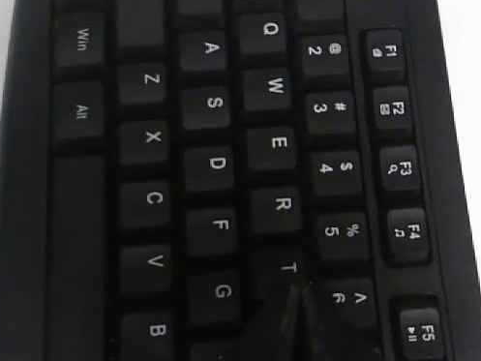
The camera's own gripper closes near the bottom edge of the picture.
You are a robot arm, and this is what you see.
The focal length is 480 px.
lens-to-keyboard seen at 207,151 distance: 14.2 cm
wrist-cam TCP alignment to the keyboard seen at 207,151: Left by 2.7 cm, then up by 4.0 cm
